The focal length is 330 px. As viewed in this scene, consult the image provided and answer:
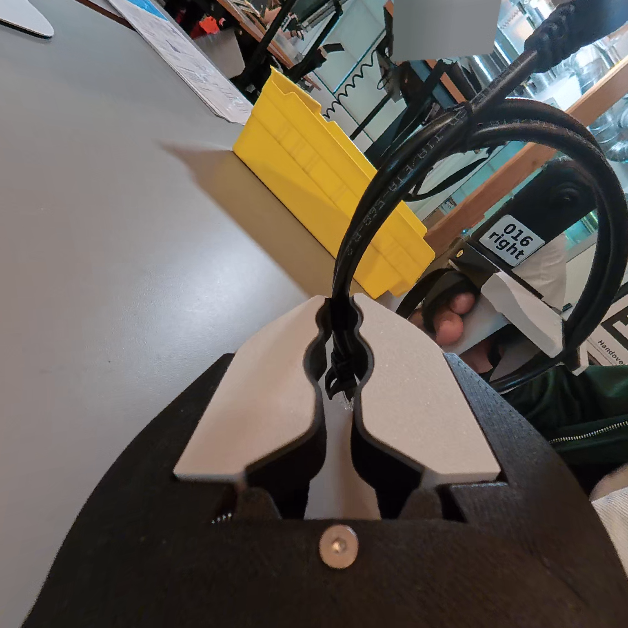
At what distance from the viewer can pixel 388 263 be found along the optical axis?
16.64 inches

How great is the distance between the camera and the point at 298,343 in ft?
0.325

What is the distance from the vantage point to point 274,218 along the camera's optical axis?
38.8 centimetres

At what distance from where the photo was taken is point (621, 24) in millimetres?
79

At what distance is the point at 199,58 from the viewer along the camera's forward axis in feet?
2.034

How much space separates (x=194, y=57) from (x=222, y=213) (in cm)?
47.7

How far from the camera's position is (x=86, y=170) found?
0.218 metres

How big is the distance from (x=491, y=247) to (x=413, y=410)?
0.238 meters

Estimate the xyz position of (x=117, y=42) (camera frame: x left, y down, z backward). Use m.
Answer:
(0.212, -0.298, -0.392)

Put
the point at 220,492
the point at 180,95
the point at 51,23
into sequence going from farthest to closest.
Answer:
the point at 180,95, the point at 51,23, the point at 220,492

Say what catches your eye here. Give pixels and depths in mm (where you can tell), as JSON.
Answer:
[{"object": "grey table", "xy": [80, 227], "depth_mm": 186}, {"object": "black coiled cable", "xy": [376, 191]}, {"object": "yellow bin", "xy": [325, 168], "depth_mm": 395}]

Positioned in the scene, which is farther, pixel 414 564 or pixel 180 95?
pixel 180 95

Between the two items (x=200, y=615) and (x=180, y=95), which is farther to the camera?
(x=180, y=95)

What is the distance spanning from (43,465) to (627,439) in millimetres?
452

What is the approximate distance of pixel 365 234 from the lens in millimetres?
107

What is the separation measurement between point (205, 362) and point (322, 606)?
15.2cm

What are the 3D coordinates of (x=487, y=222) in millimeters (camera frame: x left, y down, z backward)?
(-144, -75, -259)

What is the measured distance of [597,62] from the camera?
2.877m
